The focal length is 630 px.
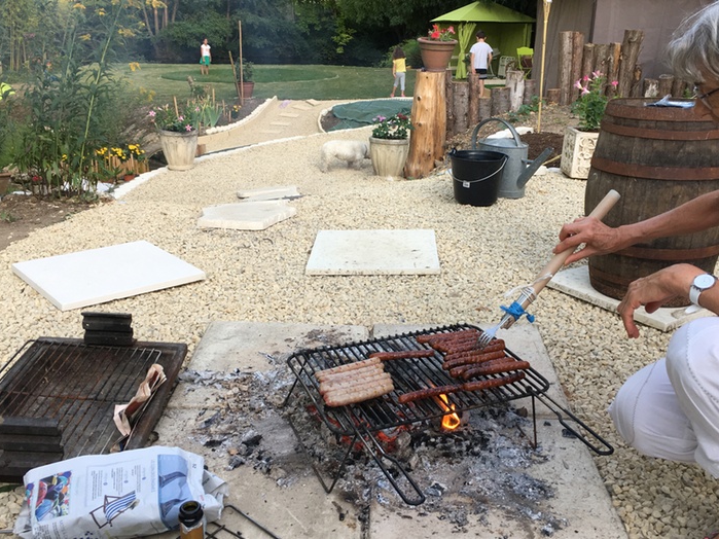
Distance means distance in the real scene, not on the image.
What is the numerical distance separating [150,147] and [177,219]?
748 centimetres

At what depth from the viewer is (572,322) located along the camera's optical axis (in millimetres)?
3653

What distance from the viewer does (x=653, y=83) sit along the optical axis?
29.5 feet

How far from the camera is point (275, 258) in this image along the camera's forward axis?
4.76 metres

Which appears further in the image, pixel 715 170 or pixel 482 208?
pixel 482 208

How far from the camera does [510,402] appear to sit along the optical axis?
2714 mm

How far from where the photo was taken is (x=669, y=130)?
11.1 ft

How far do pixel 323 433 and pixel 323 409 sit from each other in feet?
0.83

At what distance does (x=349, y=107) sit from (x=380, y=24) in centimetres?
1718

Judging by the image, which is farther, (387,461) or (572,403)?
(572,403)

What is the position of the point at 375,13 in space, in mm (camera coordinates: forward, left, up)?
(30021, -787, 12125)

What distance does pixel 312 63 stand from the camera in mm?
33455

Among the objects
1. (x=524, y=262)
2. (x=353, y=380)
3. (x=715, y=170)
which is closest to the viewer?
(x=353, y=380)

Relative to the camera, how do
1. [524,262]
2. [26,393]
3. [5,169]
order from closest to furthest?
[26,393]
[524,262]
[5,169]

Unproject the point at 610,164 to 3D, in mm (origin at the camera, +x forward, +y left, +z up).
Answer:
(3613, -1448, 608)

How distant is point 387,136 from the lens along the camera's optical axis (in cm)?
870

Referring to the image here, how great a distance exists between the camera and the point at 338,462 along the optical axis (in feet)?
7.71

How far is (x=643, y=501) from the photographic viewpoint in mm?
2183

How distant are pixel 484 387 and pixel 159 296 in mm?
2475

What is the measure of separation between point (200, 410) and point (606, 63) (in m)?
8.88

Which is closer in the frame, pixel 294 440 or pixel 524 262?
pixel 294 440

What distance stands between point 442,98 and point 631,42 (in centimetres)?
335

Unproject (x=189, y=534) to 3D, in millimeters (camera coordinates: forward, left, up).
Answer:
(1849, 491, -768)
